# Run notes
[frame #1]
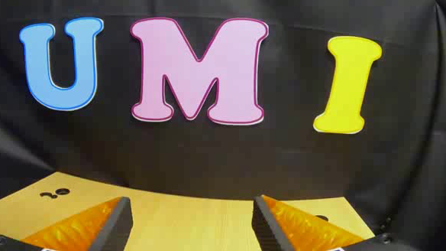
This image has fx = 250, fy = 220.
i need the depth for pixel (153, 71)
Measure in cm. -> 61.9 cm
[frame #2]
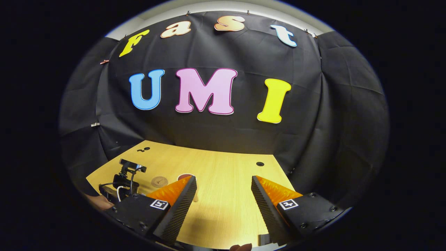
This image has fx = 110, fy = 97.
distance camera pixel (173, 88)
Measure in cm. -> 61.6 cm
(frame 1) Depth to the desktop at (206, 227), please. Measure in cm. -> 63.8 cm
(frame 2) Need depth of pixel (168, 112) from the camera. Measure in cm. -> 68.7 cm
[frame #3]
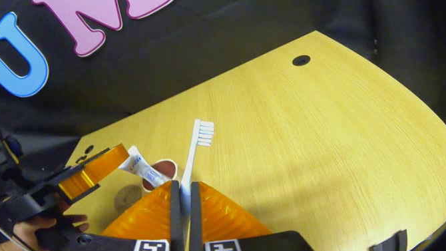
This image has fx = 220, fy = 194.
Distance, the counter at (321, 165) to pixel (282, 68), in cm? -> 35.4 cm
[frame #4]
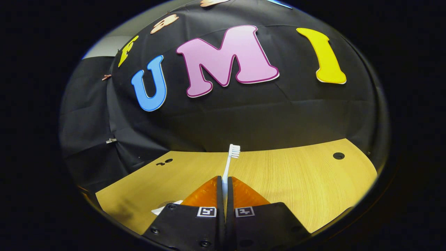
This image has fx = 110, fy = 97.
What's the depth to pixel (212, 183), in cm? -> 11.8 cm
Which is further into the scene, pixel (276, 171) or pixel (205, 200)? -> pixel (276, 171)
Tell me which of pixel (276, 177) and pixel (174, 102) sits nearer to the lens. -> pixel (276, 177)
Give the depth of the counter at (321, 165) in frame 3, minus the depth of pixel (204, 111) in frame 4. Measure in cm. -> -13.4 cm
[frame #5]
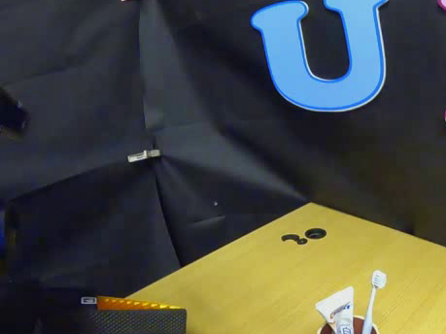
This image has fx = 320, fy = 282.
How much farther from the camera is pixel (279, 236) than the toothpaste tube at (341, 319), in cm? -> 50.6 cm
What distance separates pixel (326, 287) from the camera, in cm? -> 52.5 cm
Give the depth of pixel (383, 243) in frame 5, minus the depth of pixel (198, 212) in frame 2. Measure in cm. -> 32.7 cm
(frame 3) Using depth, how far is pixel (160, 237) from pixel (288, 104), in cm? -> 43.7 cm
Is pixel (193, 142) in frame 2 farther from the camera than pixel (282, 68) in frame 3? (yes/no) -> yes
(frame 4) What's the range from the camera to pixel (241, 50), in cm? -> 30.0 cm
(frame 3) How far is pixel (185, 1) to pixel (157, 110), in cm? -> 43.5 cm
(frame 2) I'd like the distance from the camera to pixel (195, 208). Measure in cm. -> 31.5 cm
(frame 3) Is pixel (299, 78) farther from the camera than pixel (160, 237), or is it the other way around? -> pixel (299, 78)
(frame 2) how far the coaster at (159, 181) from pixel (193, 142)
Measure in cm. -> 41.5 cm
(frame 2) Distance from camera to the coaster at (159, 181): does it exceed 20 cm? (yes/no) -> yes
